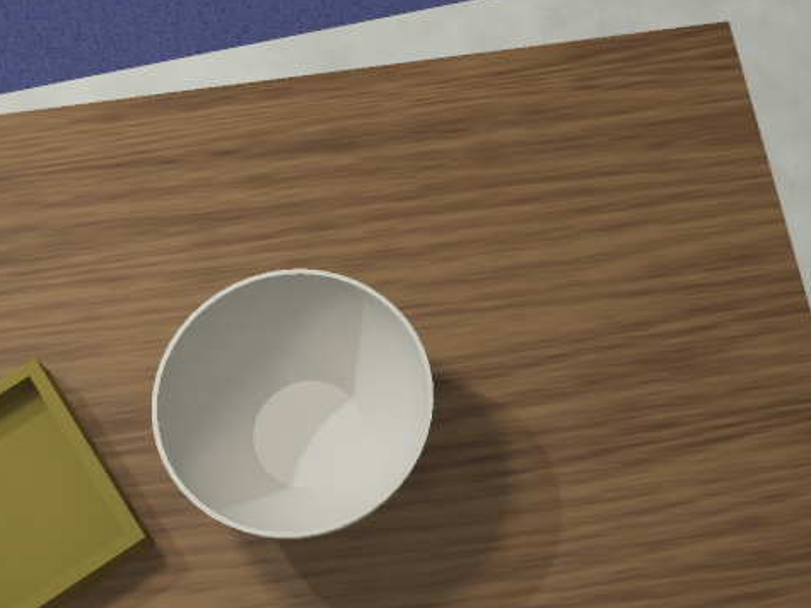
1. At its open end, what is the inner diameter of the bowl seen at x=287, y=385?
125 mm.
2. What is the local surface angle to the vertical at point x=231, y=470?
40 deg.
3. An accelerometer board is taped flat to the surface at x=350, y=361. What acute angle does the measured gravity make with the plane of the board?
41 deg.
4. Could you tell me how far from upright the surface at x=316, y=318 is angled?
31 deg.
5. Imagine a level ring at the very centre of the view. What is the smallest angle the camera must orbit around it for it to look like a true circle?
23 deg.
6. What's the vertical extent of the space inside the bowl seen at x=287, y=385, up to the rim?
60 mm.
